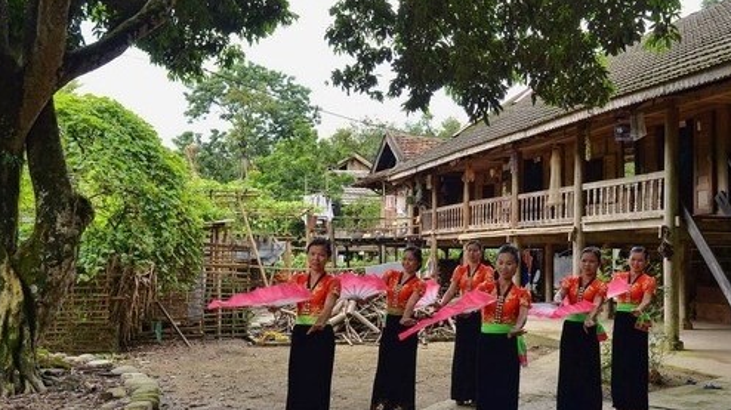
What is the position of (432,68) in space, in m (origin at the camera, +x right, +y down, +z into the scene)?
(0.79, -1.59, 8.35)

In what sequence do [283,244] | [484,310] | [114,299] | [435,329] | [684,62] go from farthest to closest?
1. [283,244]
2. [435,329]
3. [114,299]
4. [684,62]
5. [484,310]

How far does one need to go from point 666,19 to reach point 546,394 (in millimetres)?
4235

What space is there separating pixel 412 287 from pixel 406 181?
17.8 m

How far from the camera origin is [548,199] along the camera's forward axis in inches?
576

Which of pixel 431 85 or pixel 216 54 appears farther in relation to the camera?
pixel 216 54

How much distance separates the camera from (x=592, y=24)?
742 cm

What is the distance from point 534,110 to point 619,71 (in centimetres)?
309

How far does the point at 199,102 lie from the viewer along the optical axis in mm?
46857

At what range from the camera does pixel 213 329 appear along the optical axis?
15.9 meters

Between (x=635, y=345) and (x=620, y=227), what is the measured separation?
19.5 feet

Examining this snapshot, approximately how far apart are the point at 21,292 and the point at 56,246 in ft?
2.07

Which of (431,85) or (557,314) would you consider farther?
(431,85)

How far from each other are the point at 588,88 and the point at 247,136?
37776mm

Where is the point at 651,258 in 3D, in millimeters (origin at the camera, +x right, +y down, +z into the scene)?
(6932, 1289, 17041)

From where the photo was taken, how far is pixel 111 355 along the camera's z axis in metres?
12.6

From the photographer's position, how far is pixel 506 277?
494 centimetres

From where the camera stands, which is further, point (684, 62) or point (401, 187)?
point (401, 187)

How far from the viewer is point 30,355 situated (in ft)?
25.8

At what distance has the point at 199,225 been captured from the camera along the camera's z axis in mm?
14843

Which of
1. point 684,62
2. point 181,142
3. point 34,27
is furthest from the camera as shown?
point 181,142

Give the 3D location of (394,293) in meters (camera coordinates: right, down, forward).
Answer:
(0.26, 0.80, 6.40)

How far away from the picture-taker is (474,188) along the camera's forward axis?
2283cm
